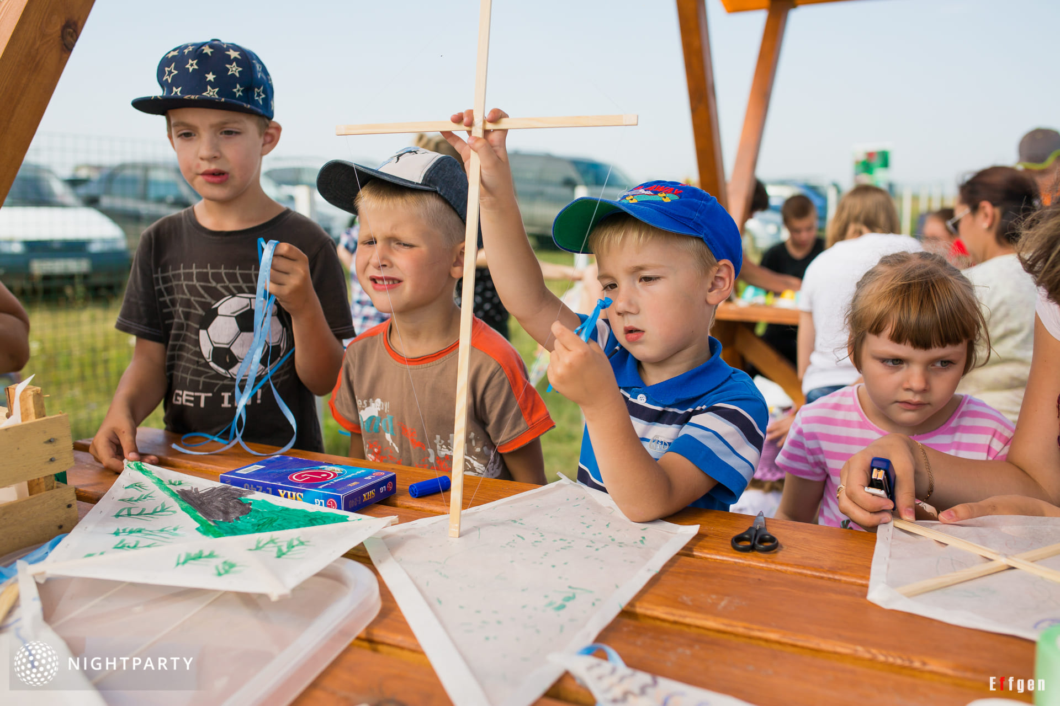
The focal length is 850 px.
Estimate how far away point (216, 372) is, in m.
1.51
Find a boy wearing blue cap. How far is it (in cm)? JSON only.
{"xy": [225, 271], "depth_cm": 150.7}
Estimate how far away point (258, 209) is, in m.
1.56
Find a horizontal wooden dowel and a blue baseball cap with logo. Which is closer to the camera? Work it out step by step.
Horizontal wooden dowel: pixel (490, 125), depth ≈ 96.5 cm
Blue baseball cap with logo: pixel (656, 213), depth ≈ 111.1 cm
Depths: 96.5 < 111.1
Closer: horizontal wooden dowel
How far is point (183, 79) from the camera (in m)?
1.41
